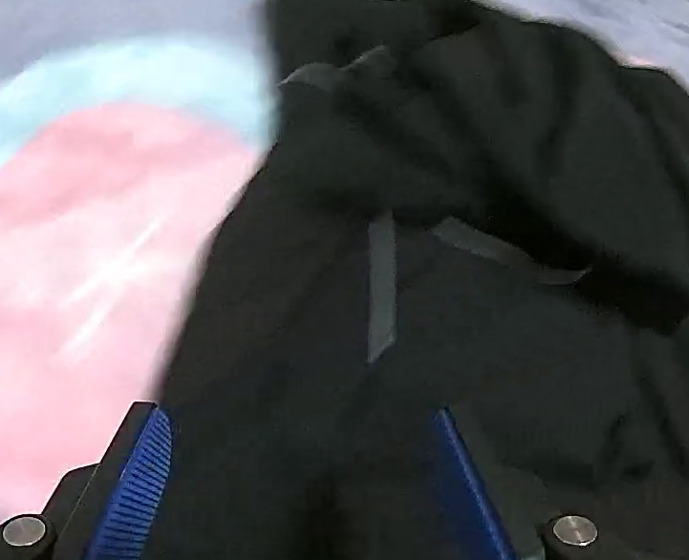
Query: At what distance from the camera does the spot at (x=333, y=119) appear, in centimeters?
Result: 28.6 cm
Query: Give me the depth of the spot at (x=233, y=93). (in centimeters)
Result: 32.8 cm
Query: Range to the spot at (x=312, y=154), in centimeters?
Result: 27.1 cm
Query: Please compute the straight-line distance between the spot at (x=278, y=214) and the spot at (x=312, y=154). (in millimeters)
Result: 38 mm
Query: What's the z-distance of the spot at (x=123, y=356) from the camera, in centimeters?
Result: 20.3 cm
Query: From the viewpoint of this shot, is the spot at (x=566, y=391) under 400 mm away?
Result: yes
